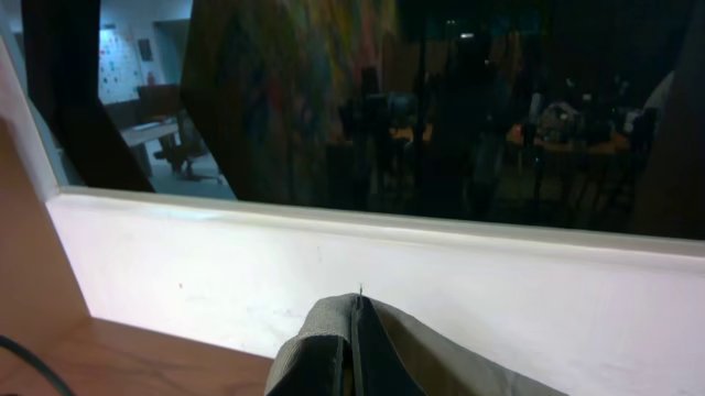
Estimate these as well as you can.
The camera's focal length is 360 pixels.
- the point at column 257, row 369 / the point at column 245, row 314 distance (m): 0.130
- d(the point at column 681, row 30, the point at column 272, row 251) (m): 0.703
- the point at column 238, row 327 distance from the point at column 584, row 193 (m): 0.754
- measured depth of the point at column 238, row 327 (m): 0.836
